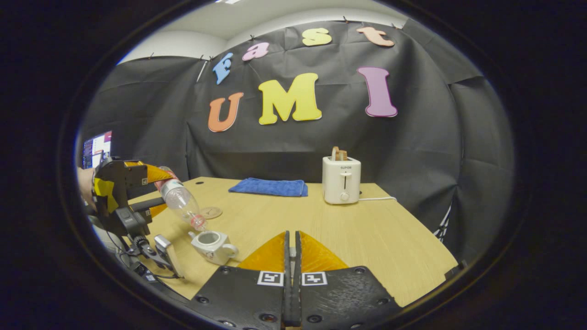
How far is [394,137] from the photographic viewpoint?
1.767 ft

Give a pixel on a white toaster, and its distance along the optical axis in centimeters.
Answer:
(341, 179), 45.8 centimeters

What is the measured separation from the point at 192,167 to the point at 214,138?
38.4cm

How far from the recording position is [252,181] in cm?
74.2

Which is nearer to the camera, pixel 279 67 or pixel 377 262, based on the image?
pixel 377 262

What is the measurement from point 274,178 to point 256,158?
0.552ft

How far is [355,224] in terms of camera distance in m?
0.339

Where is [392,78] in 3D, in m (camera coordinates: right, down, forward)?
(0.455, -0.484, 0.439)

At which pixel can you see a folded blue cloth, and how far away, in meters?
(271, 187), 0.656 meters

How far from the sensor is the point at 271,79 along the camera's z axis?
0.729m

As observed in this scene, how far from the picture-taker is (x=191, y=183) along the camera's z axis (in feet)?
2.543

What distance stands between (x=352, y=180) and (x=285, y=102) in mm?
575

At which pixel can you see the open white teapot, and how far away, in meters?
[212, 245], 0.177 meters

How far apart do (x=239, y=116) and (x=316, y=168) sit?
612 millimetres

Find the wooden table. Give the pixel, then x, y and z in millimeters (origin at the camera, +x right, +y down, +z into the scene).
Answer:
[367,238], at (163, 180, 270)

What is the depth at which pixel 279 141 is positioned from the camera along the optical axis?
760 mm

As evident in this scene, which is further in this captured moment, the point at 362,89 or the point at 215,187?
the point at 215,187

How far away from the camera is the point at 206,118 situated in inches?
36.91

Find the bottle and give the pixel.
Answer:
(181, 200)

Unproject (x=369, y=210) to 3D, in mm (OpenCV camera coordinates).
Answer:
(240, 151, 413)

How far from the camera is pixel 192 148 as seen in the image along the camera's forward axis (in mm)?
986

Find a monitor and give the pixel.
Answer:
(97, 147)

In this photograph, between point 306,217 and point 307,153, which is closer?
point 306,217
